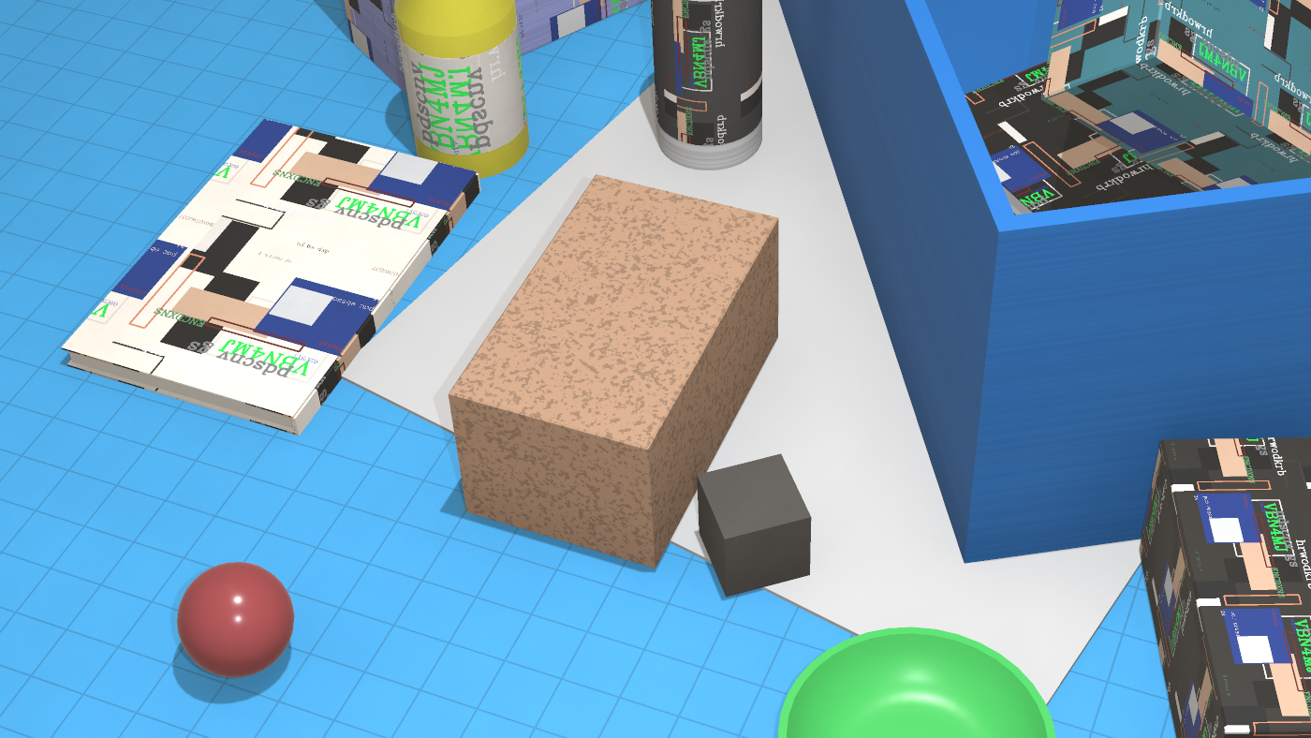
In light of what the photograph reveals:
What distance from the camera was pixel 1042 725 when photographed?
2.337 ft

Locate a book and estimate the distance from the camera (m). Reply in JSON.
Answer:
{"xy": [274, 275], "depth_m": 0.910}

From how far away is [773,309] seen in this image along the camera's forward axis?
86.4cm

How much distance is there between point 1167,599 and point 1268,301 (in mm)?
115

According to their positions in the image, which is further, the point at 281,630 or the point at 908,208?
the point at 908,208

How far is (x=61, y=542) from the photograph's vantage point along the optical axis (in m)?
0.818

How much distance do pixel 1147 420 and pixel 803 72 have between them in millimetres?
331

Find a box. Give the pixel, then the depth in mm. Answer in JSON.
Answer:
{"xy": [618, 368], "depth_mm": 775}

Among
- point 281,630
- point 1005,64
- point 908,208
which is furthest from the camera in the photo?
point 1005,64

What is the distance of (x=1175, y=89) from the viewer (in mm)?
773

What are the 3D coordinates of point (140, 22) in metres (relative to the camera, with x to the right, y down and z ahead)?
(-0.271, -0.183, 1.074)

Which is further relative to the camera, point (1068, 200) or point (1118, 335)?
point (1068, 200)

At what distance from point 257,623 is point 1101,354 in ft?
1.044

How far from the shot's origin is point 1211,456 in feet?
2.422

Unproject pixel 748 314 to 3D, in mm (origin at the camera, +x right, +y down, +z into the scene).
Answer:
(38, -22, 828)

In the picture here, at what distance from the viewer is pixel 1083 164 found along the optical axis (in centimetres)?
93.3

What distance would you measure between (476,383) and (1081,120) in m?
0.262

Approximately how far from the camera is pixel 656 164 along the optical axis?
0.971 m

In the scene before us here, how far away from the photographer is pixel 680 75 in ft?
3.053
